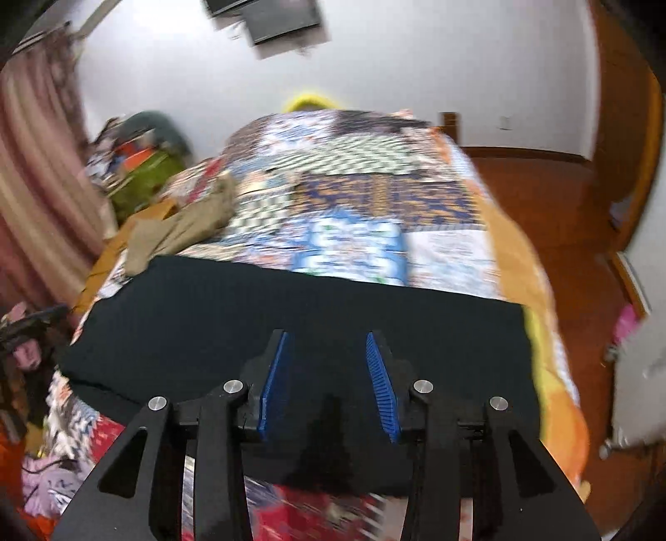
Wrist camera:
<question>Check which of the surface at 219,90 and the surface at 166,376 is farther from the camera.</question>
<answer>the surface at 219,90</answer>
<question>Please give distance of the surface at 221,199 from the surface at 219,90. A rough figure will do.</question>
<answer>approx. 1.35 meters</answer>
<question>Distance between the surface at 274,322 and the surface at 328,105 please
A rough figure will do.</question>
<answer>approx. 1.46 meters</answer>
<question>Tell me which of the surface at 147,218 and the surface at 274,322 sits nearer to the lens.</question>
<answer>the surface at 274,322</answer>
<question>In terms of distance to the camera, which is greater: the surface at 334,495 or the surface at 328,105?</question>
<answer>the surface at 328,105</answer>
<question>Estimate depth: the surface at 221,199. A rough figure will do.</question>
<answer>approx. 0.42 meters</answer>
